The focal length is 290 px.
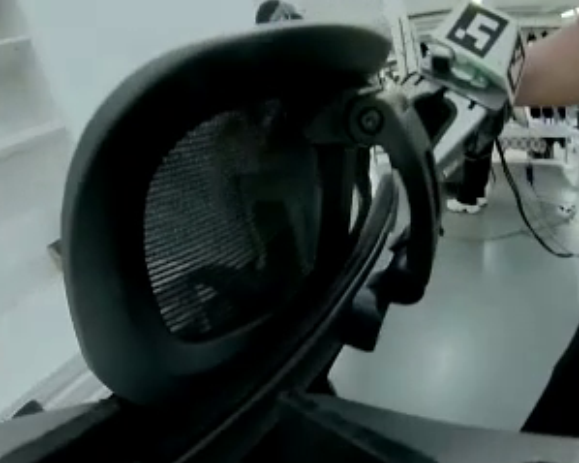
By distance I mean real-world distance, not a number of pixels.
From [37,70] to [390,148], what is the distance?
1.110 metres

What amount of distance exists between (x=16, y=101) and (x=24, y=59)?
0.505ft

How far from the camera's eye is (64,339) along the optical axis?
54.0 cm

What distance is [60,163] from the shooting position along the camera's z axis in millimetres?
818

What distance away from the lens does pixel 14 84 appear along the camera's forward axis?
0.652 m

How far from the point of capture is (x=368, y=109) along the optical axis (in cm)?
14.7

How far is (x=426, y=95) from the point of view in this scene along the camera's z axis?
31.7cm

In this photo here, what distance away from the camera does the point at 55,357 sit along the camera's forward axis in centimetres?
48.6

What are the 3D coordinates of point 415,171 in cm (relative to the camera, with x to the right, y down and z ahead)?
(6.7, -3.1, 15.7)

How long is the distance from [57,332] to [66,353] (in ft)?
0.381

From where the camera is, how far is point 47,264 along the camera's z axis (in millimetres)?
800

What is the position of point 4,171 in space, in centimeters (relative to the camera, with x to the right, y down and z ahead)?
(-89.5, -21.7, 64.5)

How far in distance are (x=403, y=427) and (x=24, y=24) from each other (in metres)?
1.238

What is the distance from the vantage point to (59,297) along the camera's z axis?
2.329 feet

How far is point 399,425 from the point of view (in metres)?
0.075

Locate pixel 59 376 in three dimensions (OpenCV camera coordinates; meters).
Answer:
(-0.474, 0.321, 0.452)

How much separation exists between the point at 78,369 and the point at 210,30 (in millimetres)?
1958
